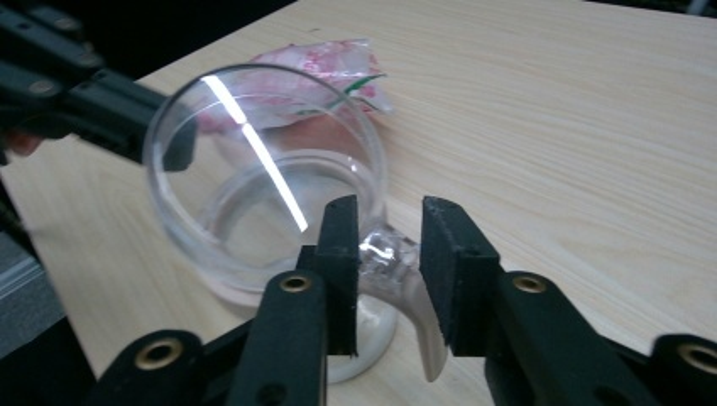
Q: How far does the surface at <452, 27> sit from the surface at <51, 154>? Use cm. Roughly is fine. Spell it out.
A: forty-six centimetres
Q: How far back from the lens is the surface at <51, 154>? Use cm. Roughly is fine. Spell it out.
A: thirty-seven centimetres
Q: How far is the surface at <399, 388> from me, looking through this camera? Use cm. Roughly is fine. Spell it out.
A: eighteen centimetres
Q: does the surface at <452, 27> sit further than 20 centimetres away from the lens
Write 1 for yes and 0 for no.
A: 1
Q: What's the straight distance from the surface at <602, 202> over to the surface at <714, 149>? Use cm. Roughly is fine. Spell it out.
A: ten centimetres
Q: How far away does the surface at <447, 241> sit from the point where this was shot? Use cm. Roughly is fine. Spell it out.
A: eight centimetres
